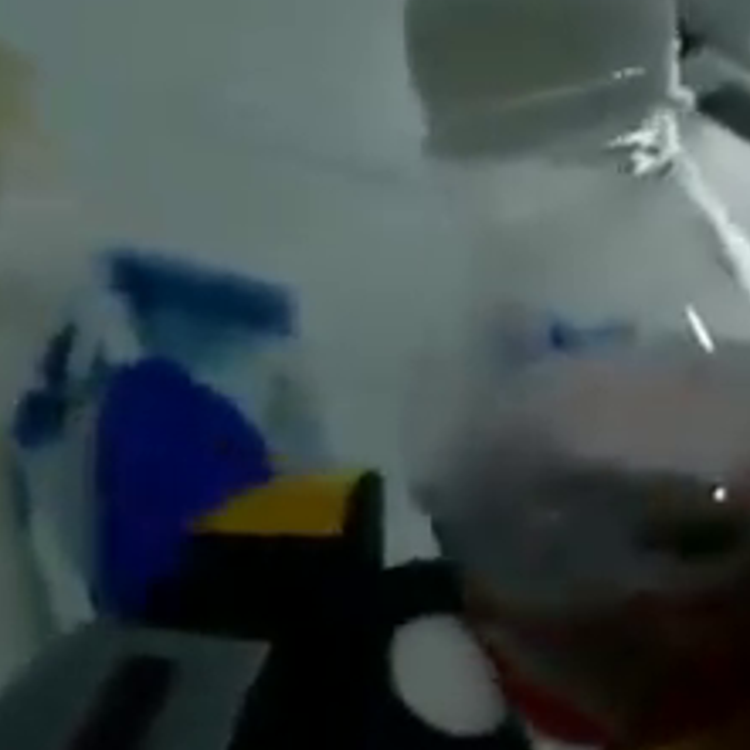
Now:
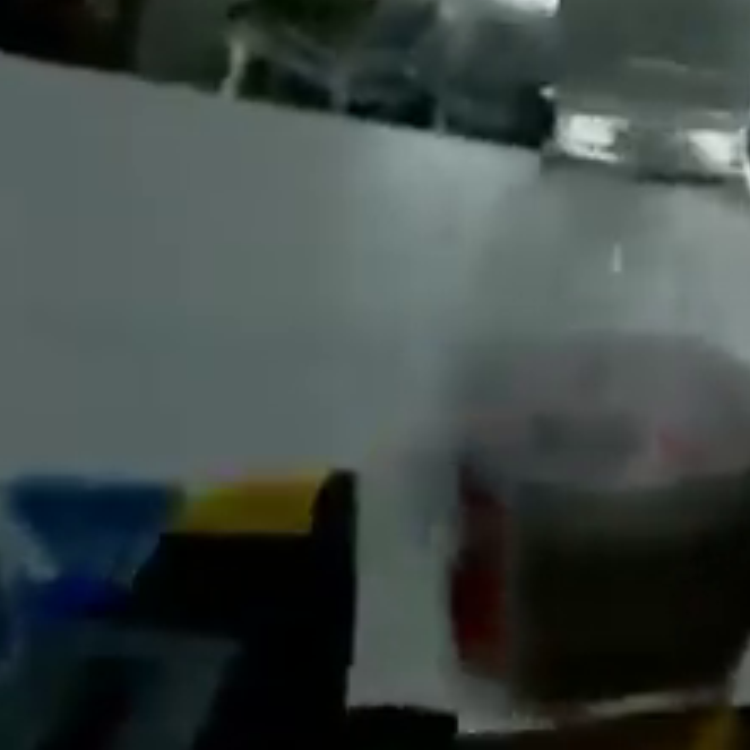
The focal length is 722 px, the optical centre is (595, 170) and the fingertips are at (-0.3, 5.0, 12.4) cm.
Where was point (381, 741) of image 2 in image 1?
[416, 598]
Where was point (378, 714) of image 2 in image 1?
[411, 570]
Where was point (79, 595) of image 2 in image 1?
[160, 389]
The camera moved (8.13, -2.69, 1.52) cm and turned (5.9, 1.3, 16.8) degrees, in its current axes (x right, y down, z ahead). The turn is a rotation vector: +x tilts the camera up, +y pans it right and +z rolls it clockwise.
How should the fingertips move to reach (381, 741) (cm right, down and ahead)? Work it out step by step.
Same point in image 1: (416, 598)
Lens distortion: too large to triangulate
Depth by eye ≈ 23.0 cm
Right of the camera ≈ -9.3 cm
Down from the camera ≈ 24.9 cm
Offset = (right, down, depth) − fingertips = (-9.3, 24.9, 23.0) − (-0.3, 5.0, 12.4) = (-9.0, 19.9, 10.6) cm
Between the fingers? no
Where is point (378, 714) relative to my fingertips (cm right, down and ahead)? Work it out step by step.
Same point in image 1: (411, 570)
Lens distortion: too large to triangulate
Depth by eye ≈ 24.3 cm
Right of the camera ≈ -9.7 cm
Down from the camera ≈ 24.3 cm
Offset = (right, down, depth) − fingertips = (-9.7, 24.3, 24.3) − (-0.3, 5.0, 12.4) = (-9.4, 19.3, 11.9) cm
Between the fingers? no
